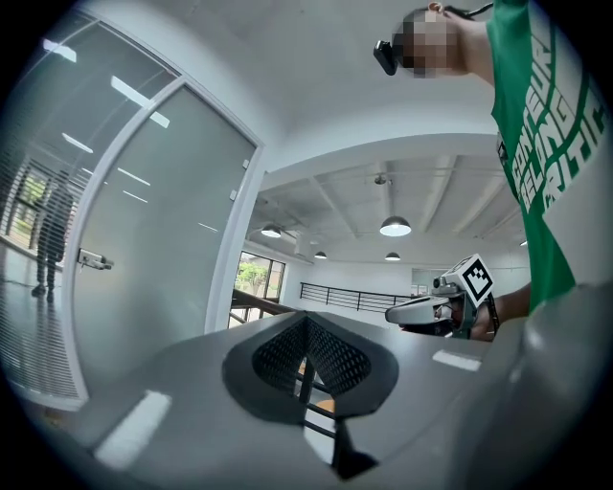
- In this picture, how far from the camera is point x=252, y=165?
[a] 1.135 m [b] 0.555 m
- a
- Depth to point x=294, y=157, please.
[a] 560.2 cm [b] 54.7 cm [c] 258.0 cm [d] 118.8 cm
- d
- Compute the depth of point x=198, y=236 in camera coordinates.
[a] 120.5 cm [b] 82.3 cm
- b
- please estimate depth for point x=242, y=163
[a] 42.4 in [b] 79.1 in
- a
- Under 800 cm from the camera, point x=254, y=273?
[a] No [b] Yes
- b
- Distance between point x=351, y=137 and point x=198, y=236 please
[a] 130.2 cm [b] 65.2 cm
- a
